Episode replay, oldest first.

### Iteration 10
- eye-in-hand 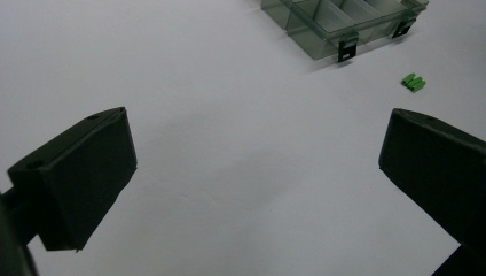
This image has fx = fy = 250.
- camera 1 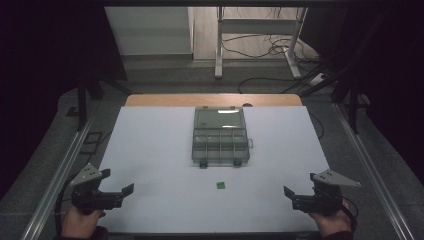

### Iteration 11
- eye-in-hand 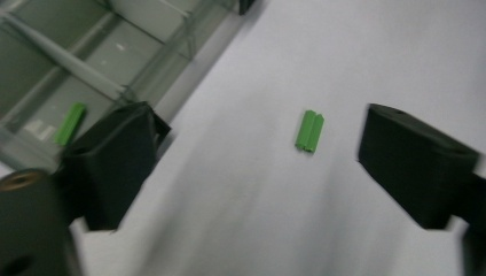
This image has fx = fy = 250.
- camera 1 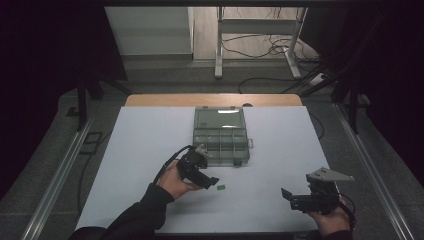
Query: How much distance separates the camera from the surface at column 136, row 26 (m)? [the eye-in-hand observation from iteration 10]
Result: approximately 0.299 m
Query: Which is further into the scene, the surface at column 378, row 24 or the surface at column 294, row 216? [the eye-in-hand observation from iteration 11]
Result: the surface at column 378, row 24

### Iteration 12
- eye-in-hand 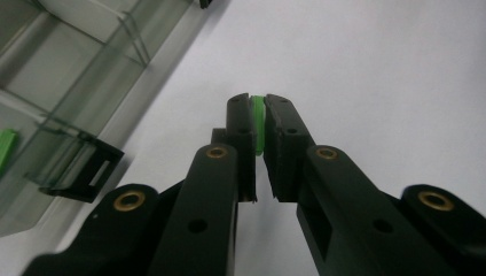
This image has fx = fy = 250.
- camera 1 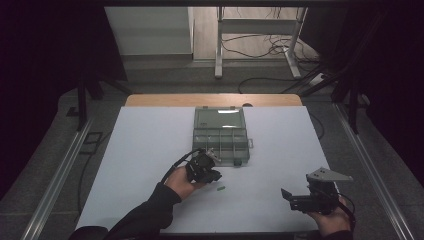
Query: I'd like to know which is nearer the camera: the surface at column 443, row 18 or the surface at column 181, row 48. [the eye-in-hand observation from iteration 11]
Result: the surface at column 181, row 48
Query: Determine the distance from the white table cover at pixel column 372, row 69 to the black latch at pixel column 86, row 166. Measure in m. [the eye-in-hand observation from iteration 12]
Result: approximately 0.166 m
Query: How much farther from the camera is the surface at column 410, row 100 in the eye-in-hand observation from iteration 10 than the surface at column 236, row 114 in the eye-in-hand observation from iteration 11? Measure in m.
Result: 0.133 m
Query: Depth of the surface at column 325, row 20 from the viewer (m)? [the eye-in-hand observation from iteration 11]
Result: approximately 0.184 m
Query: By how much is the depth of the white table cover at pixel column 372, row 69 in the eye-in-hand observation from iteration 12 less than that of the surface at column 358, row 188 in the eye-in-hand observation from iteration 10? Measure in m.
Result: 0.061 m
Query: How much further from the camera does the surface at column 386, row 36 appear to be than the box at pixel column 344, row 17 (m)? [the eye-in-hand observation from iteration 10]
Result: approximately 0.060 m
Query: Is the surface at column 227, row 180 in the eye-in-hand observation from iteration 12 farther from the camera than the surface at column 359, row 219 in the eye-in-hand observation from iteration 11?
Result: nope
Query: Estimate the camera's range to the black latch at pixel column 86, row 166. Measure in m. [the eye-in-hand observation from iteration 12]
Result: approximately 0.103 m
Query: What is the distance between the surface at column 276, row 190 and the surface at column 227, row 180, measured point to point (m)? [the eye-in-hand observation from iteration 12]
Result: approximately 0.031 m
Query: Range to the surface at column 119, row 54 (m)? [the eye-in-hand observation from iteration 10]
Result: approximately 0.268 m
